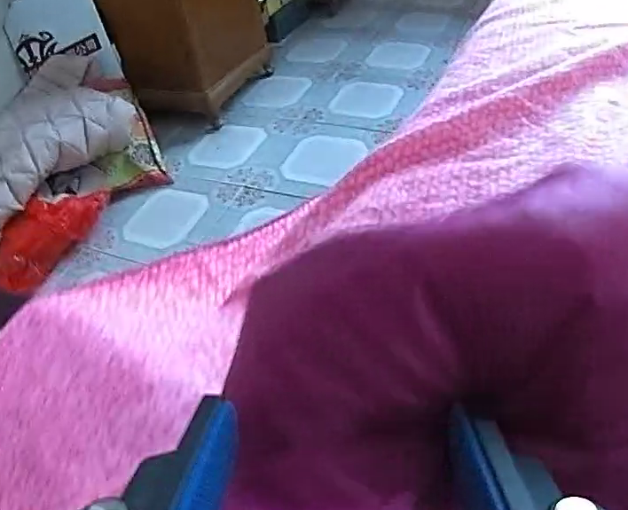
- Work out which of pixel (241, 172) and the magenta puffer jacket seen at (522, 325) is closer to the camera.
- The magenta puffer jacket seen at (522, 325).
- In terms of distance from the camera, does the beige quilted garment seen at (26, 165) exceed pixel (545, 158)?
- Yep.
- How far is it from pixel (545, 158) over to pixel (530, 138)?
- Roughly 2.1 cm.
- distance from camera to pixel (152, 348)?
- Roughly 22.4 cm.
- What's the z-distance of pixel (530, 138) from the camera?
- Roughly 29.1 cm.
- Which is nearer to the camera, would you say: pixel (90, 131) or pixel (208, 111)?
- Pixel (90, 131).
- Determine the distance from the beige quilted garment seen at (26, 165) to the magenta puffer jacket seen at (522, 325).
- Roughly 124.4 cm.
